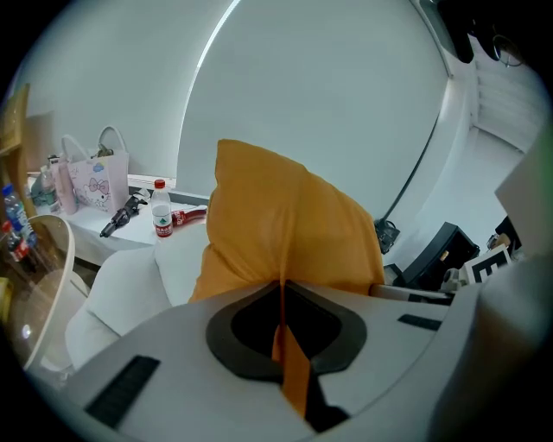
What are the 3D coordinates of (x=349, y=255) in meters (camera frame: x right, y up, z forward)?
(0.086, -0.044, 0.141)

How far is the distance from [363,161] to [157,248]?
3.263ft

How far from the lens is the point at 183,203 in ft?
1.853

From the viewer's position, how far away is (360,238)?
5.95 inches

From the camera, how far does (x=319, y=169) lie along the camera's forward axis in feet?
1.989

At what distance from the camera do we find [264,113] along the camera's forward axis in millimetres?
402

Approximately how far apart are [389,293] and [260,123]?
58.0 cm

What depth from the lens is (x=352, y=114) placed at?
47.0cm

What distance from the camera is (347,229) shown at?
0.471ft

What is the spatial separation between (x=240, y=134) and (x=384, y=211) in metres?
1.347

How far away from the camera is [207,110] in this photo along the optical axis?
340 millimetres

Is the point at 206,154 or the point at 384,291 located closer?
the point at 384,291

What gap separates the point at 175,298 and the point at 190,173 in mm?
440

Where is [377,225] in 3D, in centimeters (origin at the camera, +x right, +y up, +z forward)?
(95.3, -6.9, 107.4)

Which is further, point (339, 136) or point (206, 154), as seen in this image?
point (339, 136)

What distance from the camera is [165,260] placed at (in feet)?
0.878

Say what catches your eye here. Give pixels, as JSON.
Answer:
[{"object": "cushion", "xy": [285, 225]}, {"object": "pink bag", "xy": [96, 177]}, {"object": "water bottle", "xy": [162, 210]}]

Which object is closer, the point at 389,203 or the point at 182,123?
the point at 182,123
